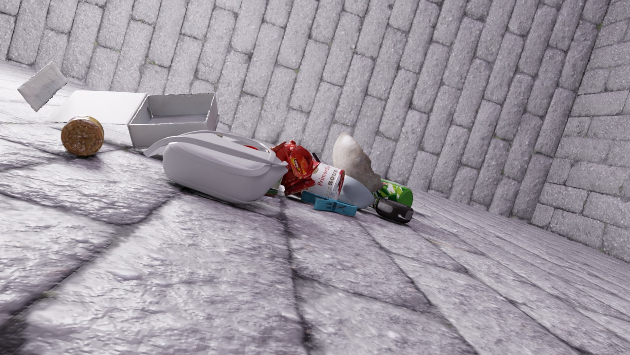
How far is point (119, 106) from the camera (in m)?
0.923
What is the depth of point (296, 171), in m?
0.900
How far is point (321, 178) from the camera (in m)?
0.990
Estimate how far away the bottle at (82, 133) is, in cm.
75.2
